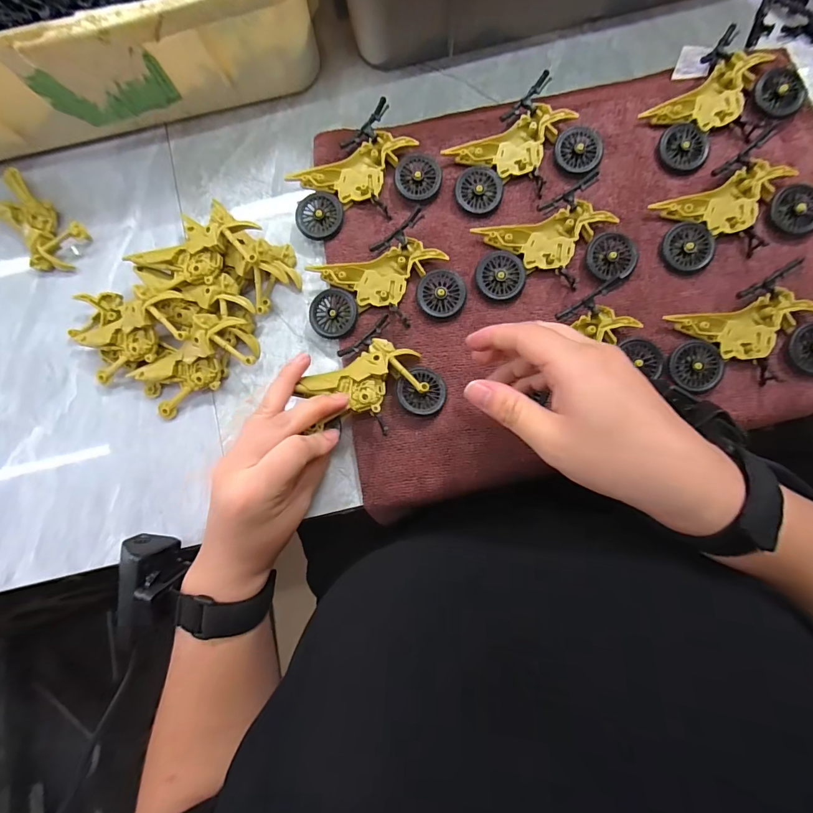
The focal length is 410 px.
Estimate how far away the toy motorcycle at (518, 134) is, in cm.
32.6
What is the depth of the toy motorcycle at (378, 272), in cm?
31.6
